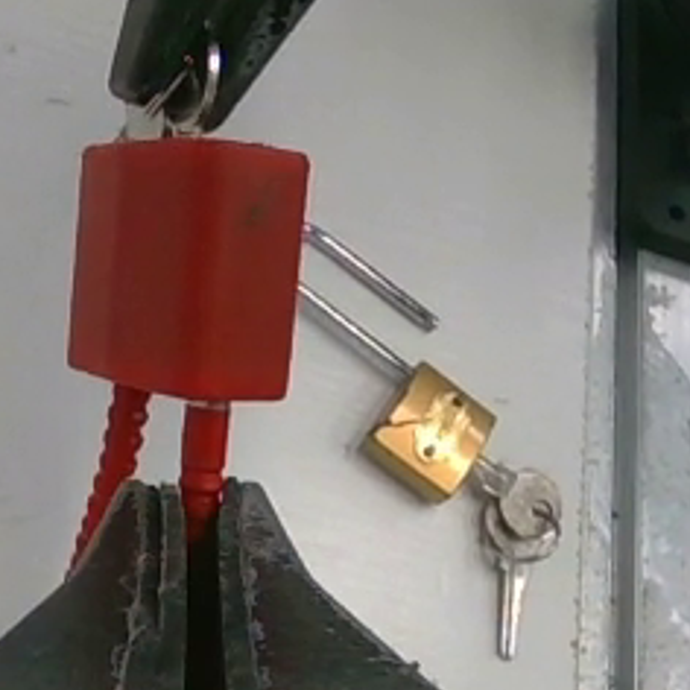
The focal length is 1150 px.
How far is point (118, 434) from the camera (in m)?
0.147
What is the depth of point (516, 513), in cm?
30.4
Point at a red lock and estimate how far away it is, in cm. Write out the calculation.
Pixel: (188, 241)
Edge pixels: (178, 395), (198, 139)
Size in pixels = sqrt((198 - 178)^2 + (395 - 139)^2) = 257 px
Physical size: about 3.0 cm
Depth = focal length * physical size / size in pixels = 1150 * 3.0 / 257 = 13.4 cm
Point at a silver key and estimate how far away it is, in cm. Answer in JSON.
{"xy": [518, 521], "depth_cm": 30.3}
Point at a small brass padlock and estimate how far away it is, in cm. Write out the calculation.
Pixel: (428, 440)
Edge pixels: (398, 480), (464, 391)
Size in pixels = sqrt((464 - 398)^2 + (480 - 391)^2) = 111 px
Physical size: about 3.1 cm
Depth = focal length * physical size / size in pixels = 1150 * 3.1 / 111 = 32.1 cm
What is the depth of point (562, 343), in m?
0.338
